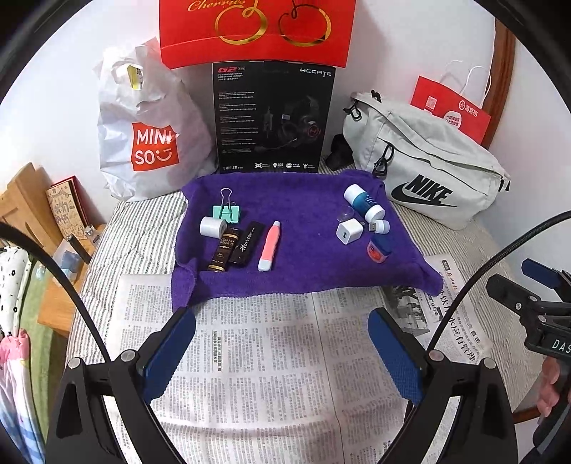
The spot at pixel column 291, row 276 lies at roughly twenty-four centimetres from the camera.
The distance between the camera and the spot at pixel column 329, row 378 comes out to twenty centimetres.
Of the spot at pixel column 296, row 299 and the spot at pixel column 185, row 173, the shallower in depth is the spot at pixel column 296, row 299.
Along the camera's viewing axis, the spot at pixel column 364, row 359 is twenty-two centimetres out.
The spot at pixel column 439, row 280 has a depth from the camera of twenty-six centimetres.
